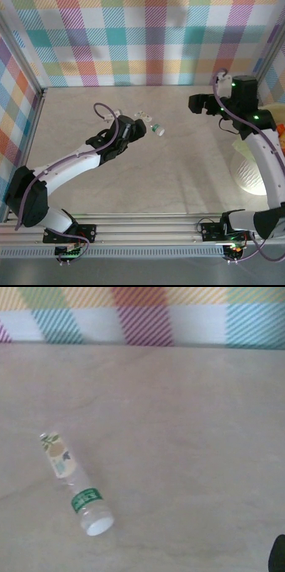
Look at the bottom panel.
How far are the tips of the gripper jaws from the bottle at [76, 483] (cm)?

34.2 cm

